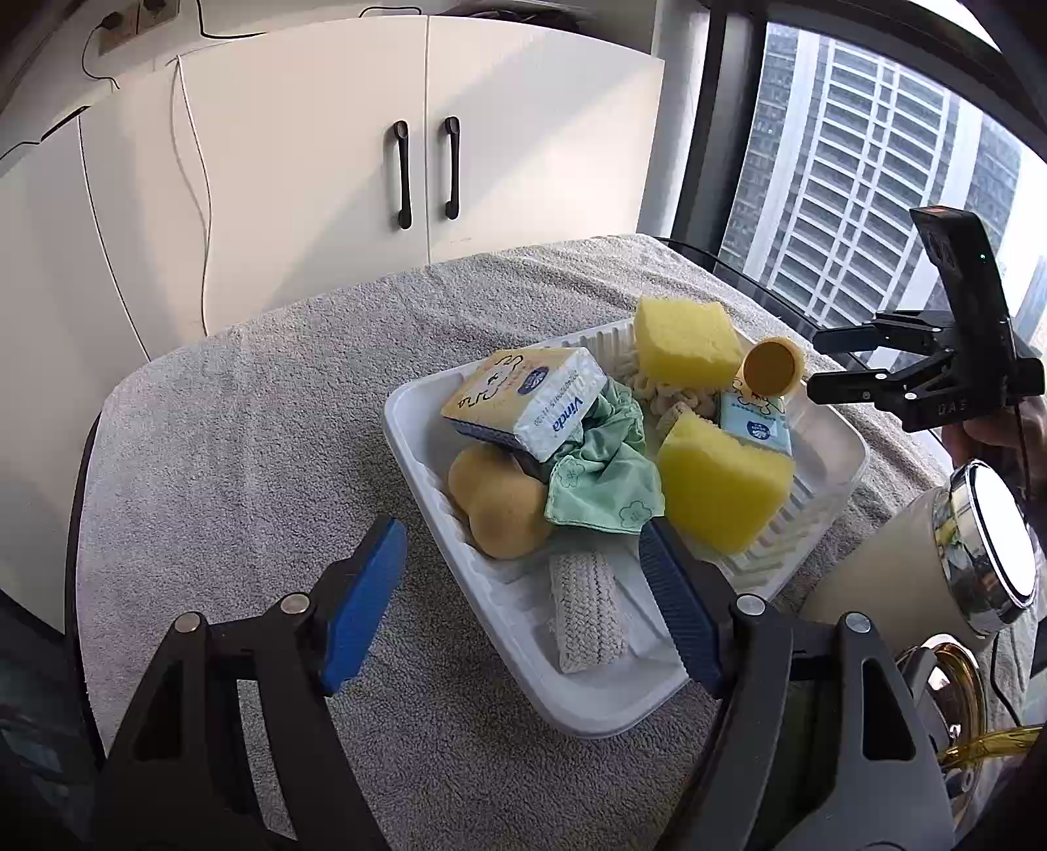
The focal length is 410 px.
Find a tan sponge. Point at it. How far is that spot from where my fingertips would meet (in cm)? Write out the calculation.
Where the fingertips would meet: at (519, 523), depth ≈ 13.1 cm
Tan sponge: at (500, 501), depth ≈ 16.5 cm
Ahead = object depth − fingertip depth = 16.5 − 13.1 = 3.4 cm
Right of the fingertips ≈ -0.8 cm
Down from the fingertips ≈ 0.0 cm
Total distance = √(ahead² + right² + down²) = √(3.4² + (-0.8)² + 0.0²) = 3.5 cm
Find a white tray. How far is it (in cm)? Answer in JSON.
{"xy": [589, 694], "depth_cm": 12.8}
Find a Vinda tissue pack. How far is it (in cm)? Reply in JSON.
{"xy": [523, 399], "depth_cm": 16.9}
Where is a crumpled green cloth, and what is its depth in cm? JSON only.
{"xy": [603, 484], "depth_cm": 17.5}
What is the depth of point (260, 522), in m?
0.18
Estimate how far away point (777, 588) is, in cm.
14.2
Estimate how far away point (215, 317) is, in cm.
35.2
